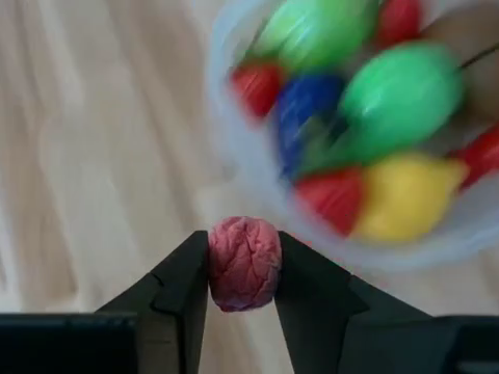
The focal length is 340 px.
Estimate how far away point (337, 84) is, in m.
0.169
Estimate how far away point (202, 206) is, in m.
0.208
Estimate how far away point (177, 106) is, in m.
0.219
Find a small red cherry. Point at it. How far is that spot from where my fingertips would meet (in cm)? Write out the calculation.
Where the fingertips would meet: at (245, 249), depth ≈ 11.0 cm
Small red cherry: at (400, 17), depth ≈ 17.3 cm
Ahead = object depth − fingertip depth = 17.3 − 11.0 = 6.3 cm
Right of the fingertips ≈ 8.7 cm
Down from the fingertips ≈ -10.9 cm
Distance = √(ahead² + right² + down²) = √(6.3² + 8.7² + (-10.9)²) = 15.3 cm
